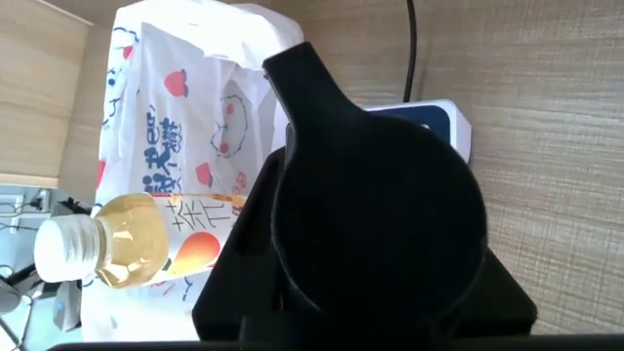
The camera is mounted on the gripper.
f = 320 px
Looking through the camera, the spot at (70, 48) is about 600mm away.
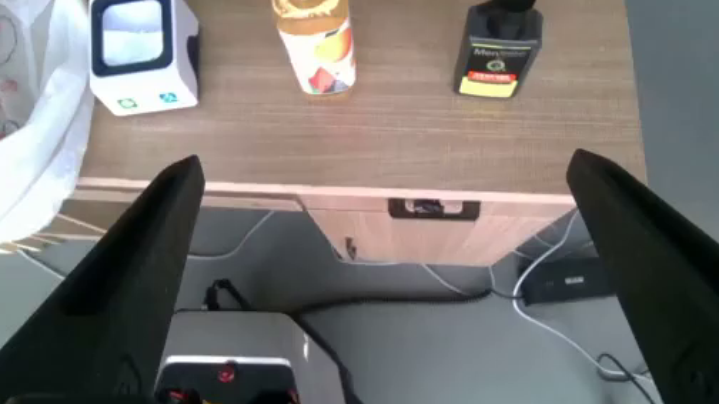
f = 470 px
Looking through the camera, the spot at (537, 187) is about 474mm away.
